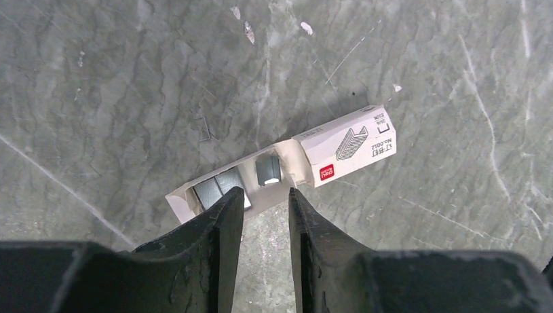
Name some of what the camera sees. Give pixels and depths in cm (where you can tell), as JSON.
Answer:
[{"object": "staples", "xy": [218, 188]}, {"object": "tray", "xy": [184, 200], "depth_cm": 16.0}, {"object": "table", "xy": [92, 95], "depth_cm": 14.7}, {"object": "white carton", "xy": [342, 150], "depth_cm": 15.7}]

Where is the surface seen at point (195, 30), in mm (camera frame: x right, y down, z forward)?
(-42, -65, 150)

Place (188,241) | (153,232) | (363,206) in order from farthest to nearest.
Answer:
(363,206) > (153,232) > (188,241)

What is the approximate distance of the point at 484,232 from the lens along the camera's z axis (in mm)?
224

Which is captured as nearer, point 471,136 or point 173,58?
point 173,58

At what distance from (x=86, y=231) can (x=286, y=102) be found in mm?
134

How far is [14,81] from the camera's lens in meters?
0.139

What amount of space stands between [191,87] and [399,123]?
0.422 ft

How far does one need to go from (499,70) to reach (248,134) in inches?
6.78

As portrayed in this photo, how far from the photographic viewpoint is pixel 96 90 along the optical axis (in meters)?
0.147

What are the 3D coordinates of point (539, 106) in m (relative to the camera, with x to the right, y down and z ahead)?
(0.188, -0.035, 0.207)

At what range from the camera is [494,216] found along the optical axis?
0.729ft

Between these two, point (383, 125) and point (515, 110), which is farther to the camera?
point (515, 110)

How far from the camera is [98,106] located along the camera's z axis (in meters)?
0.149

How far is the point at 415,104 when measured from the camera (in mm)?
186

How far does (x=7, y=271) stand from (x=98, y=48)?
5.55 inches

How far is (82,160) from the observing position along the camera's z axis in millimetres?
153

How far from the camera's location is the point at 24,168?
0.487ft
